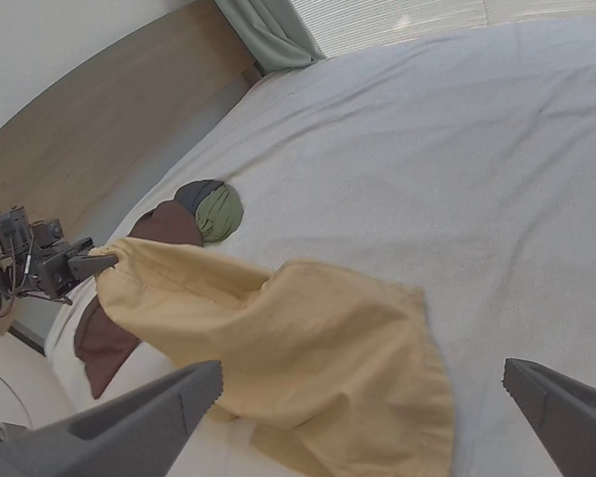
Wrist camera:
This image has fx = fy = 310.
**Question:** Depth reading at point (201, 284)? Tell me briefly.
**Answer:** Relative to the camera, point (201, 284) sits at a depth of 0.375 m.

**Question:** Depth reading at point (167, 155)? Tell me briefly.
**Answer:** Relative to the camera, point (167, 155) sits at a depth of 1.148 m.

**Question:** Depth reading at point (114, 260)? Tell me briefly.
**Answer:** Relative to the camera, point (114, 260) sits at a depth of 0.378 m.

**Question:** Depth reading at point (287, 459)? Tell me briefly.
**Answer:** Relative to the camera, point (287, 459) sits at a depth of 0.293 m.

